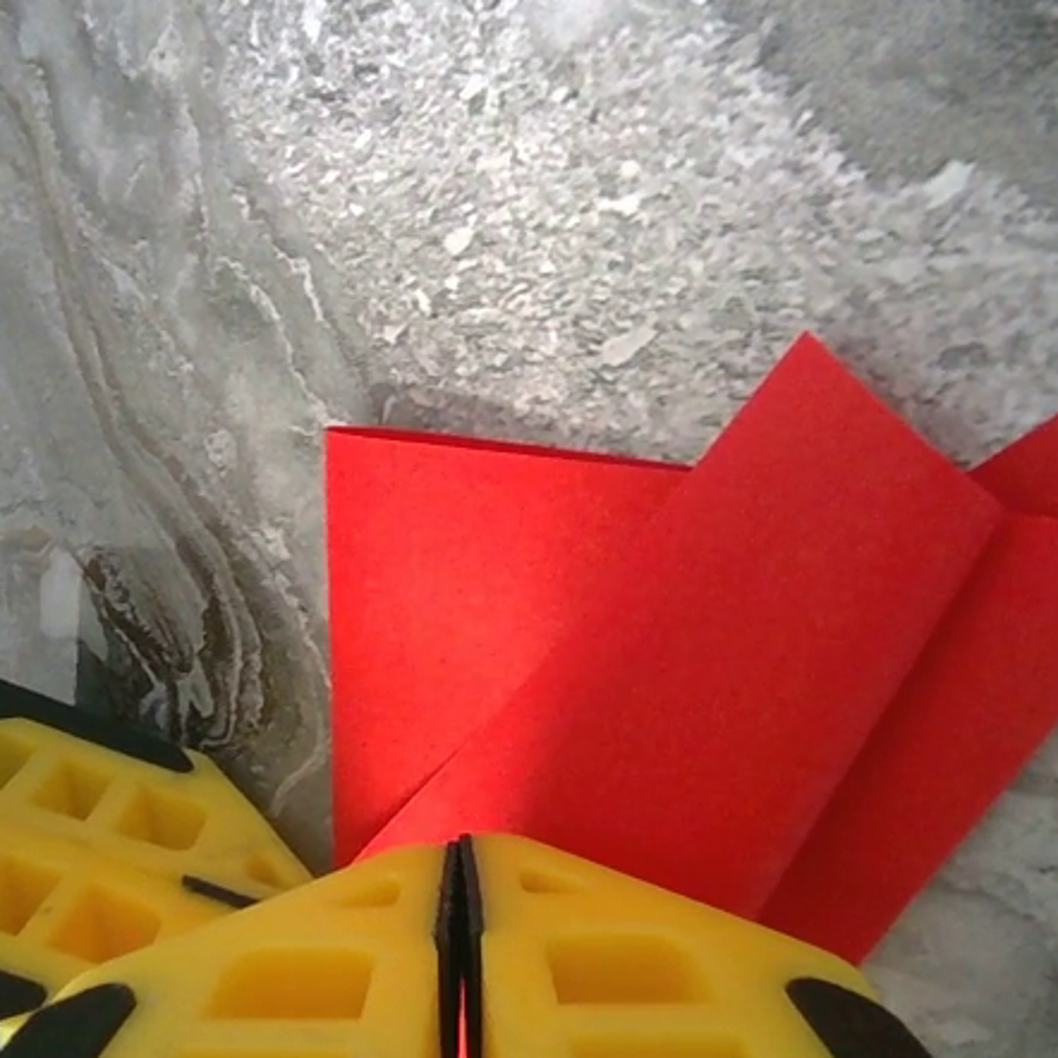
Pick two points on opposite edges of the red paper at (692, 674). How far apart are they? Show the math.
Actual size ≈ 2.6 cm
Opposite edges: (593, 593), (832, 789)
Size in the image = √((832 − 593)² + (789 − 593)²) = 309 px
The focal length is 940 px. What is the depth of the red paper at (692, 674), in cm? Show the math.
Depth = focal length × actual size / size in the image = 940 × 2.6 / 309 = 7.9 cm
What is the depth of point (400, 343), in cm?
10.7
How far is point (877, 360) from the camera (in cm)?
7.6
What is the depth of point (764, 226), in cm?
8.0
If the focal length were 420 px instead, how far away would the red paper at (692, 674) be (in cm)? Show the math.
Depth = focal length × actual size / size in the image = 420 × 2.6 / 309 = 3.5 cm
